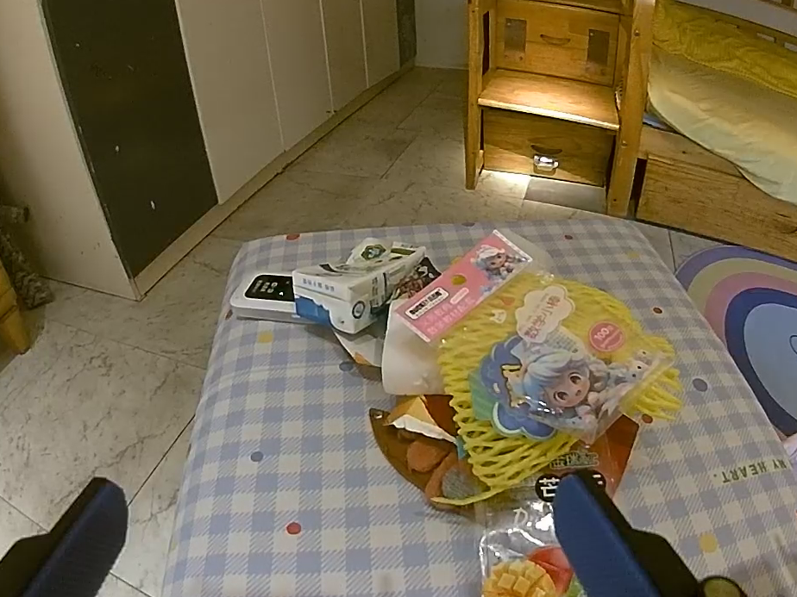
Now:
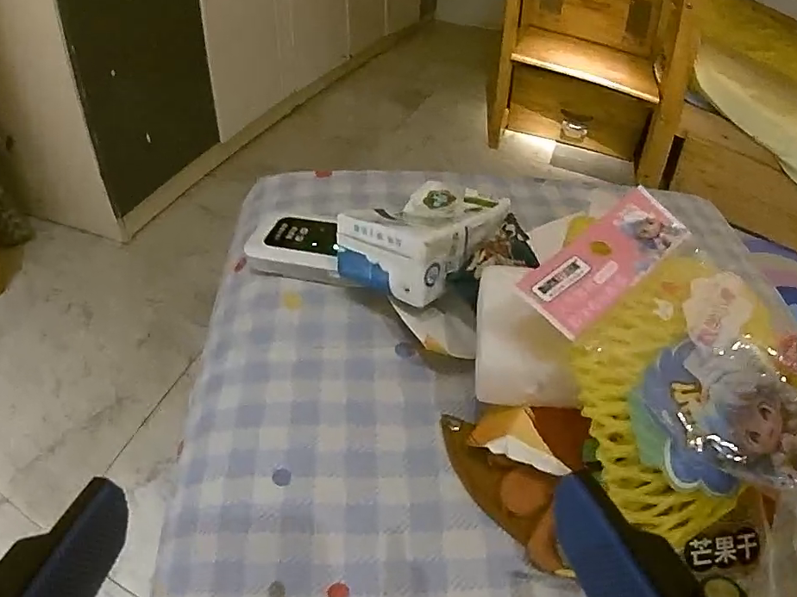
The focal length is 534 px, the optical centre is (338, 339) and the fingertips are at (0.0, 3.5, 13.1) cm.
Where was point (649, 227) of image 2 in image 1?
[497, 260]
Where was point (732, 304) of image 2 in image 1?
[556, 306]
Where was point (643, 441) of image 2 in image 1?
[479, 405]
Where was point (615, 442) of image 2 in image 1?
[461, 407]
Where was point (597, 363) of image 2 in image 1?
[451, 358]
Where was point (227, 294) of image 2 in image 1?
[220, 336]
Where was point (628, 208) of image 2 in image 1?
[483, 248]
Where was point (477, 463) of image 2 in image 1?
[391, 438]
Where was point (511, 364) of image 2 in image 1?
[403, 366]
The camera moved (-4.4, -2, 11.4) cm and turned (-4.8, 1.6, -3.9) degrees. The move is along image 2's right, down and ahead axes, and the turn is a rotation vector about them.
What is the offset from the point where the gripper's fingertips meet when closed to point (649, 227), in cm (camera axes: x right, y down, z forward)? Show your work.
Same point in image 1: (497, 260)
Lens distortion: too large to triangulate
Estimated depth ≈ 20.6 cm
Right of the camera ≈ 14.0 cm
Down from the camera ≈ -5.0 cm
From the fingertips = (right, down, depth) - fingertips = (14.0, -5.0, 20.6) - (0.0, 3.5, 13.1) = (14.0, -8.5, 7.5) cm
Between the fingers? no
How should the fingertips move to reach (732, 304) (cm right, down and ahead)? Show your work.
Same point in image 1: (556, 306)
Lens distortion: too large to triangulate
Estimated depth ≈ 17.7 cm
Right of the camera ≈ 16.4 cm
Down from the camera ≈ -1.5 cm
From the fingertips = (right, down, depth) - fingertips = (16.4, -1.5, 17.7) - (0.0, 3.5, 13.1) = (16.4, -5.0, 4.6) cm
Between the fingers? no
